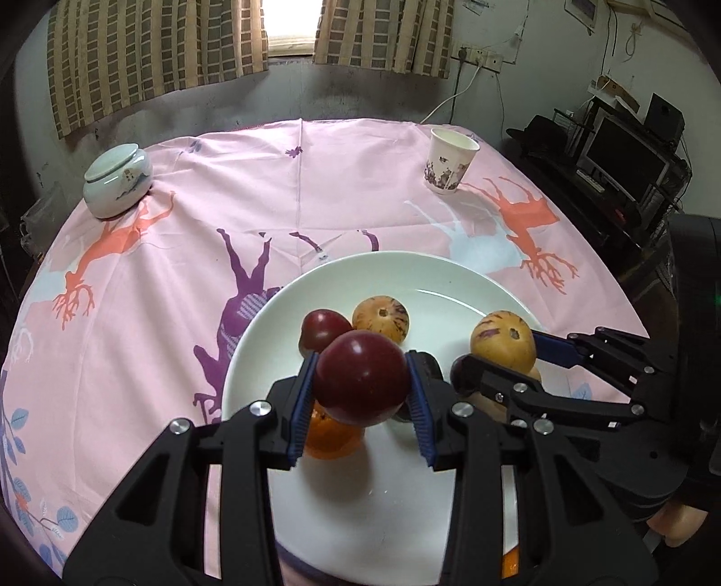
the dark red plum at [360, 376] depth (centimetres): 9.1
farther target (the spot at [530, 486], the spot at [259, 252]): spot at [259, 252]
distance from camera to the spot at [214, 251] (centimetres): 26.3
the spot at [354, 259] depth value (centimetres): 23.1
